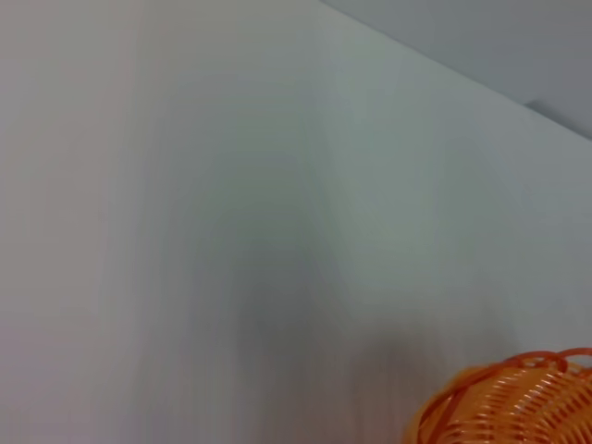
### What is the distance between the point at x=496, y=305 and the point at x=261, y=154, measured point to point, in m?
Somewhere around 0.184 m.

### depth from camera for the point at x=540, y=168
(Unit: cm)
46.2 cm.

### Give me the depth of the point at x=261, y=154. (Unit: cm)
Looks like 27.5 cm.

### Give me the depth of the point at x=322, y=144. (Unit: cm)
About 30.6 cm.

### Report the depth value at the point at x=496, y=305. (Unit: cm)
Depth: 35.5 cm.

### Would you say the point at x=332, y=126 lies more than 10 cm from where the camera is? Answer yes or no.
yes

